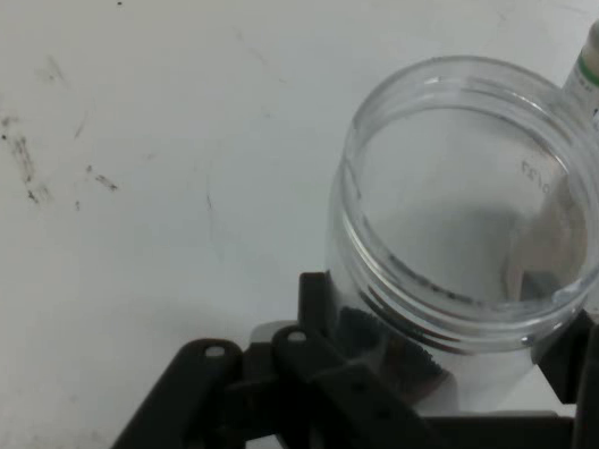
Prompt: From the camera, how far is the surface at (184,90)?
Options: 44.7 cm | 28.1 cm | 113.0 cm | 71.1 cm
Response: 44.7 cm

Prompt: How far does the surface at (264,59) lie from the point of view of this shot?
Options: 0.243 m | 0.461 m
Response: 0.461 m

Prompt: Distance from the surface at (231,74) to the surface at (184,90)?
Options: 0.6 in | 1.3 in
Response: 1.3 in

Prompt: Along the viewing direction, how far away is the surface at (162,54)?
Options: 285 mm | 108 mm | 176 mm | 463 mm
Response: 463 mm

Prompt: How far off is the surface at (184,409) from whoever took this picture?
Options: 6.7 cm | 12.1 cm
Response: 12.1 cm

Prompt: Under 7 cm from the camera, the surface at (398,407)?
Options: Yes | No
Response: No

